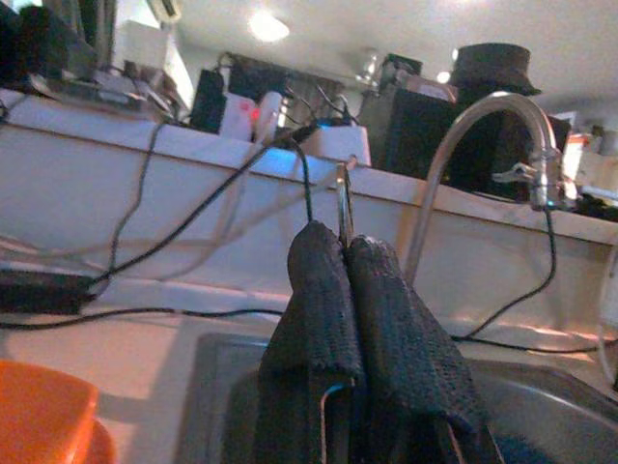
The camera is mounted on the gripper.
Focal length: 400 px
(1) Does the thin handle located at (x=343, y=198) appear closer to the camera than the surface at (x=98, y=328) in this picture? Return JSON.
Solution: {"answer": true}
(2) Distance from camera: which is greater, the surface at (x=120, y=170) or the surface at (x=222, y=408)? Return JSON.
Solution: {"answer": "surface at (x=120, y=170)"}
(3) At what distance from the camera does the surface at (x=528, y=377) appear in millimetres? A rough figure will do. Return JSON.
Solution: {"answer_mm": 548}
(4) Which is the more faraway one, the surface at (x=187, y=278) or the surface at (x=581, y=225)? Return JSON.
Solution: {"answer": "surface at (x=581, y=225)"}
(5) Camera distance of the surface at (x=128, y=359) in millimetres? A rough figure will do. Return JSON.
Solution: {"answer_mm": 387}
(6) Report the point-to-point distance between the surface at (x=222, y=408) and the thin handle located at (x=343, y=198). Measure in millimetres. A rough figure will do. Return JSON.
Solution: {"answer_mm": 302}
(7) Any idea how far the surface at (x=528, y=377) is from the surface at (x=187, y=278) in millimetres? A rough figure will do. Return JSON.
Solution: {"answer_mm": 493}
